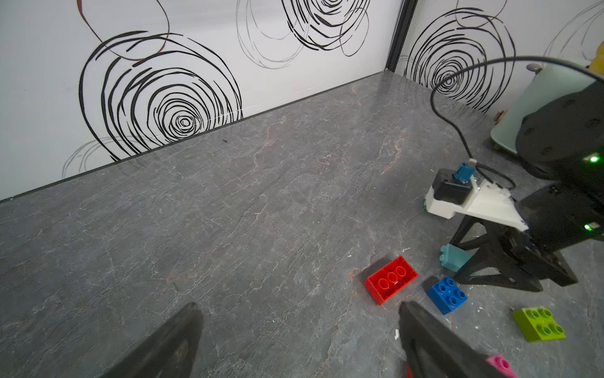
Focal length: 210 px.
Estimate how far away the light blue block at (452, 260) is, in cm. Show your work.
Physical span ~ 3.4 cm
Edge pixels: (449, 269), (458, 247)
Apparent span = sqrt((458 - 449)**2 + (269 - 247)**2) = 24 px
Distance = focal length * physical span / apparent span = 210 * 3.4 / 24 = 29.8 cm
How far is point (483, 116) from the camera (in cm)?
59.5
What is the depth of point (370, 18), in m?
0.661
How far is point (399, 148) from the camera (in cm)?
49.5
